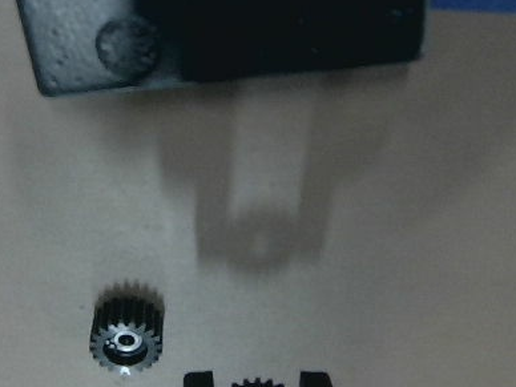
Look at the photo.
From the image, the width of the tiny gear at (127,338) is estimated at two centimetres.
